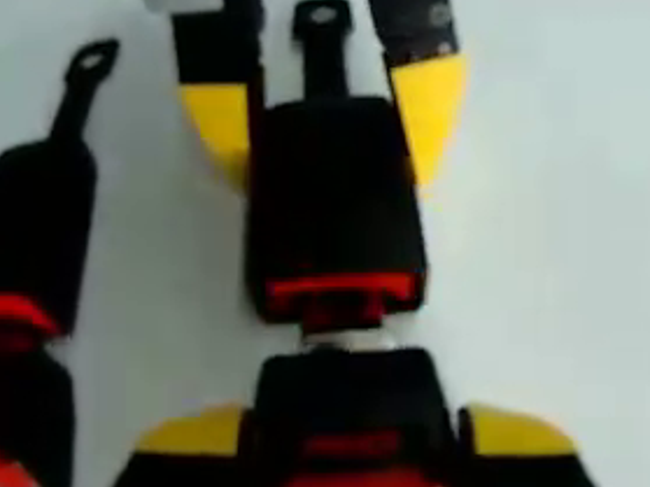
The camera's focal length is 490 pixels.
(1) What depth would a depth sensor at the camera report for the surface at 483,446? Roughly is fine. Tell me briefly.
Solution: Around 4 inches.
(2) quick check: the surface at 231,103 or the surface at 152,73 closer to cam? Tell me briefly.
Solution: Looks like the surface at 231,103.
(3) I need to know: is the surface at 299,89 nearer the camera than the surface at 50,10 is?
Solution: Yes.
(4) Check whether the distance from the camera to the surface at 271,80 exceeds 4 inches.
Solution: Yes.
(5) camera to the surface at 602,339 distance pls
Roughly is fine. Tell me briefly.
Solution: I'd estimate 6 inches.
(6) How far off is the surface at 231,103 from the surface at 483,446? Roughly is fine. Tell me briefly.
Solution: ~4 inches
